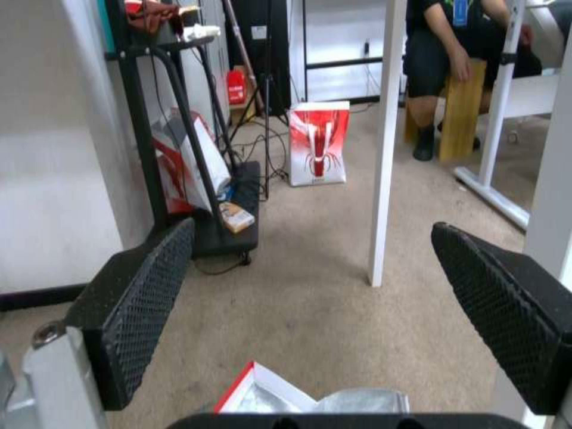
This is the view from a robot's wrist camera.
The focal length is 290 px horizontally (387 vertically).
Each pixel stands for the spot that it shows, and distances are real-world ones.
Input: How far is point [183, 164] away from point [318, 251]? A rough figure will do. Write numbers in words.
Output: Fifty-five centimetres.
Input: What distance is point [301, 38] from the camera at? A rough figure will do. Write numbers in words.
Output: Two hundred sixty-one centimetres.
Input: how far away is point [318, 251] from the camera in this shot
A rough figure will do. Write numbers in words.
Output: One hundred ten centimetres.
